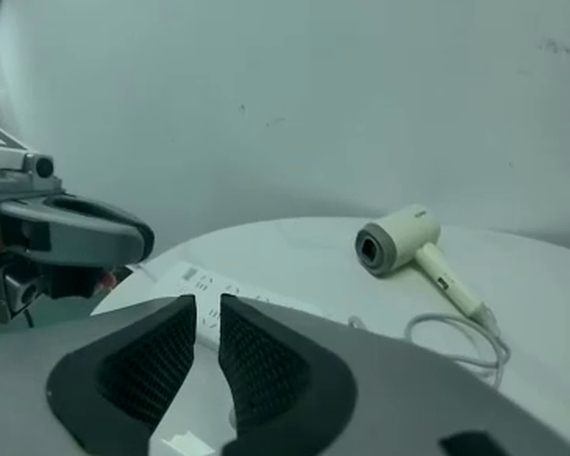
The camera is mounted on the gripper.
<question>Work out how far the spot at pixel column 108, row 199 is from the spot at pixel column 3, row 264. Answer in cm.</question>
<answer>Around 93.9 cm.</answer>
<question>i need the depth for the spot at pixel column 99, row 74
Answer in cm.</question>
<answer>The depth is 49.5 cm.</answer>
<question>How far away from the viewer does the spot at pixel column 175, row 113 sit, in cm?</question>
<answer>Looks like 50.2 cm.</answer>
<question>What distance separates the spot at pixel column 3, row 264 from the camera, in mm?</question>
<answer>About 97 mm.</answer>
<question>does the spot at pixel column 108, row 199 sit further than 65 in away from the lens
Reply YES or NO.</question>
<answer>NO.</answer>
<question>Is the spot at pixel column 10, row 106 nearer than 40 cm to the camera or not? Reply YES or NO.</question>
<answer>NO.</answer>
